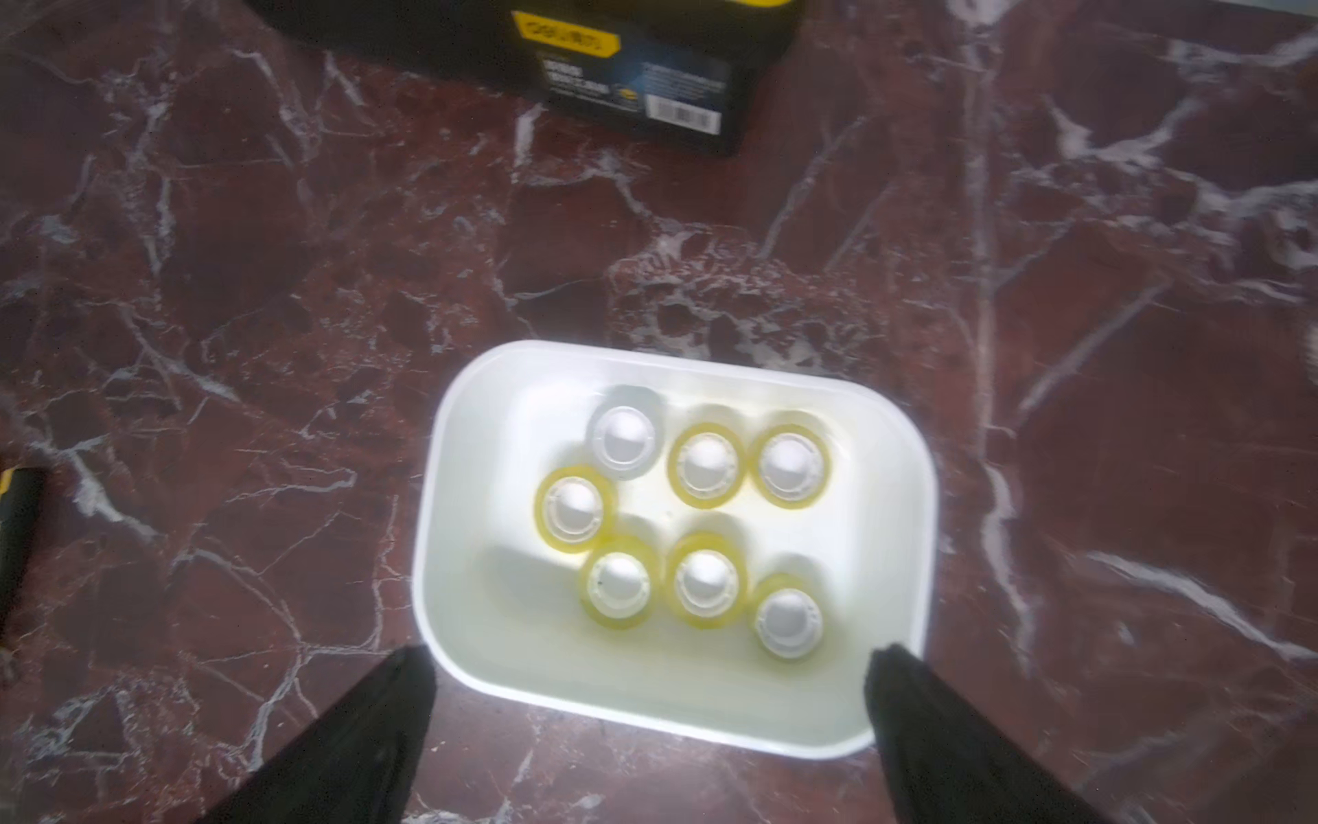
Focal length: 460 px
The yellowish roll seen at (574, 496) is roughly 1.9 inches across.
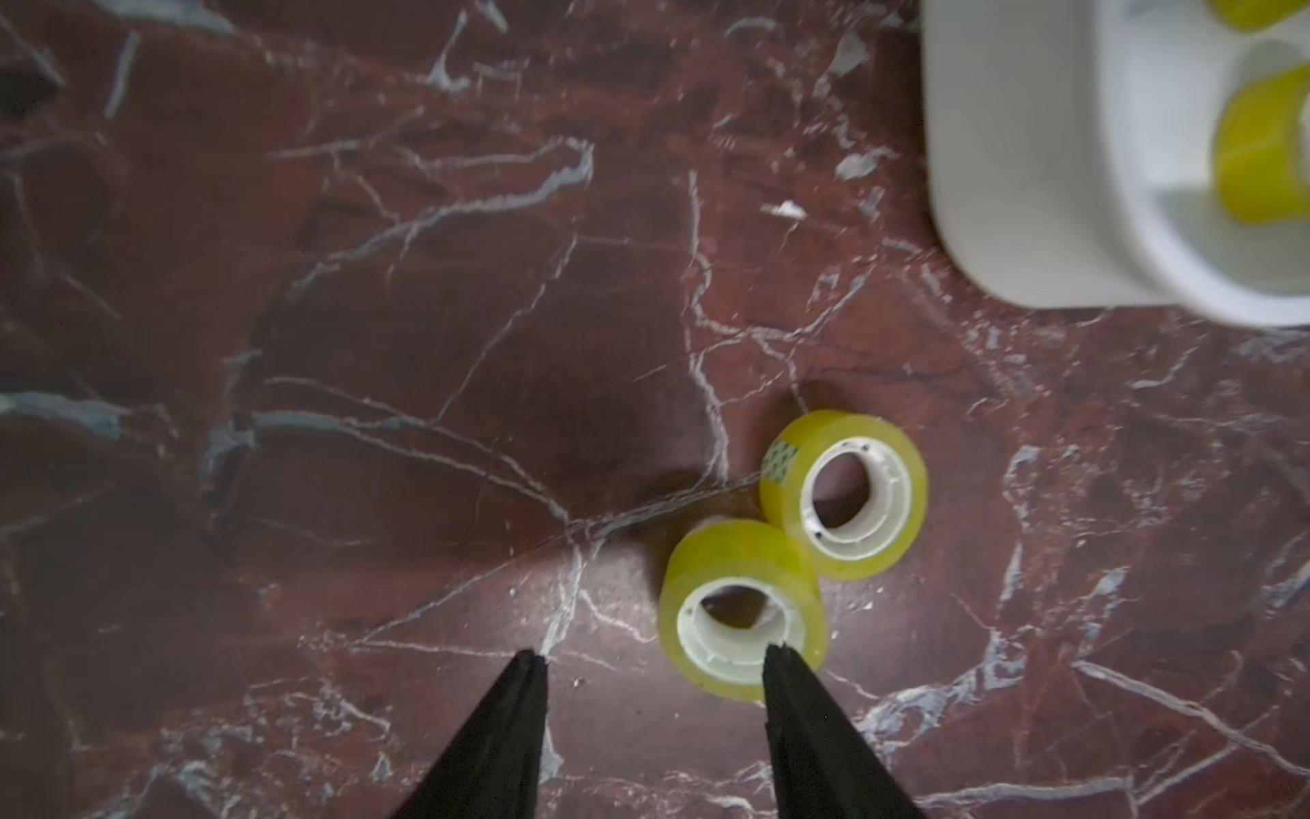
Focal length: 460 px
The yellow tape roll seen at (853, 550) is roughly 2.0 inches across.
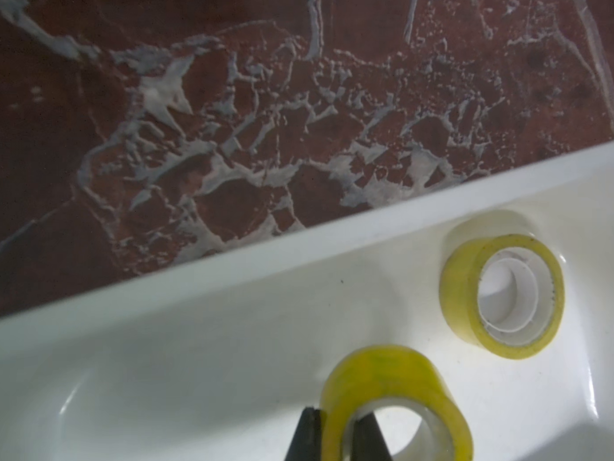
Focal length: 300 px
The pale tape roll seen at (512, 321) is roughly 1.9 inches across.
